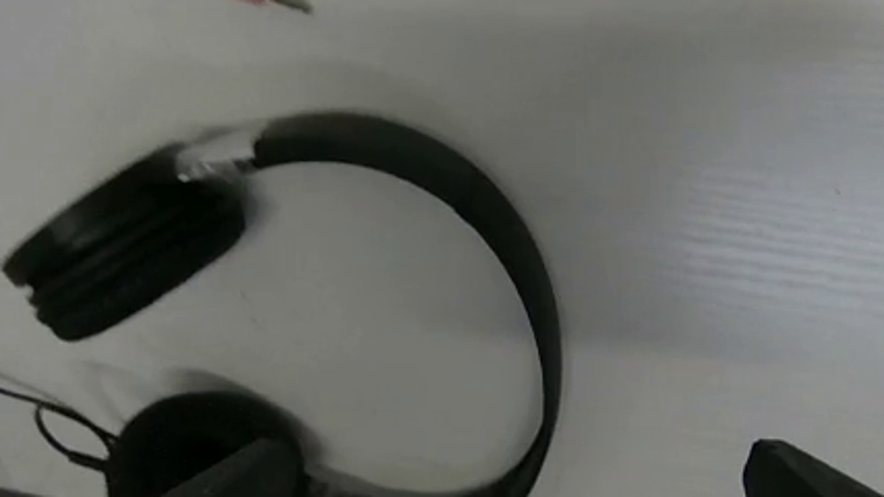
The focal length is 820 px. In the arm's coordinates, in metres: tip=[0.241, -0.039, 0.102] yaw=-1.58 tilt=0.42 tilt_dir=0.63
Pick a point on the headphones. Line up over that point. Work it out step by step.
Headphones: at (141, 232)
Where the gripper would land: (620, 218)
Error right in the image ≈ -0.136 m
Error up in the image ≈ 0.000 m
Image right, in the arm's axes = (cos(yaw), sin(yaw)) = (cos(-1.58), sin(-1.58)) = (-0.009, -1.000)
Image up, in the arm's axes = (-sin(yaw), cos(yaw)) = (1.000, -0.009)
Move = error right * image right + error up * image up = -0.136 * (-0.009, -1.000) + 0.000 * (1.000, -0.009) = (0.001, 0.136) m
Target = tip + move = (0.241, -0.039) + (0.001, 0.136) = (0.242, 0.097) m
Distance to move = sqrt(0.001^2 + 0.136^2) = 0.136 m
Lined up to begin with (within 0.02 m)? 0.136 >= 0.02, so no
